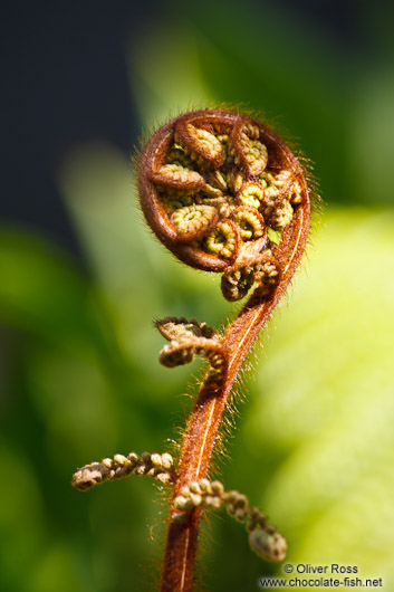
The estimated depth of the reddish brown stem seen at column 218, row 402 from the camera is 273 millimetres.
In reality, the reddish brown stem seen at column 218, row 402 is 6 millimetres wide.
